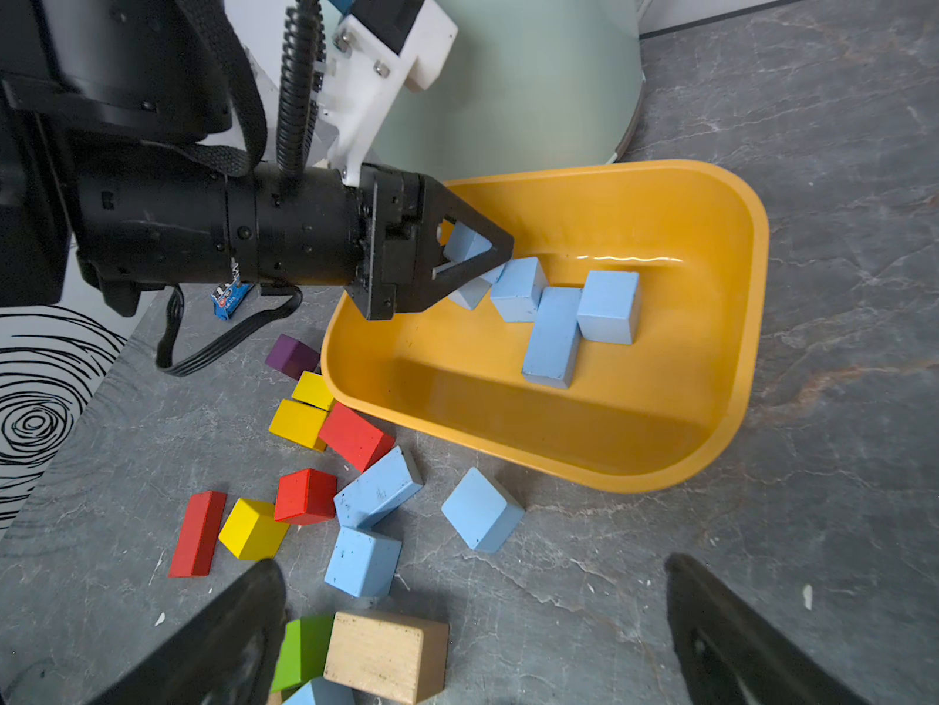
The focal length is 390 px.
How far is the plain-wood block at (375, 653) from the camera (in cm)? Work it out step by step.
Actual size ≈ 6.5 cm
Edges: (330, 645), (445, 667)
Apparent size = √((445 − 330)² + (667 − 645)²) = 117 px
Depth = focal length × actual size / apparent size = 390 × 6.5 / 117 = 21.7 cm
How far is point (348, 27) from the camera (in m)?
0.17
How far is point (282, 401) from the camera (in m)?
0.34
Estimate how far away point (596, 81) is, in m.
0.24
